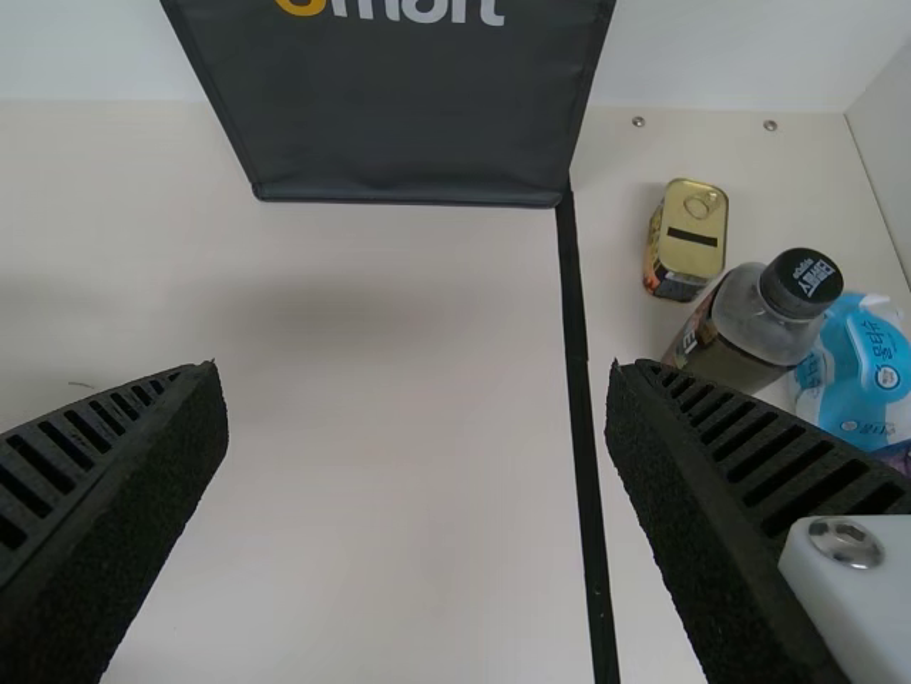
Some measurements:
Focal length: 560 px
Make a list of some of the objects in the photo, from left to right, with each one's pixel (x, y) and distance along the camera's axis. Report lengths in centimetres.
dark gray fabric box: [410, 101], 43.9 cm
gold tin can: [688, 230], 47.9 cm
plastic bottle: [760, 321], 34.0 cm
blue wet wipes package: [854, 384], 41.1 cm

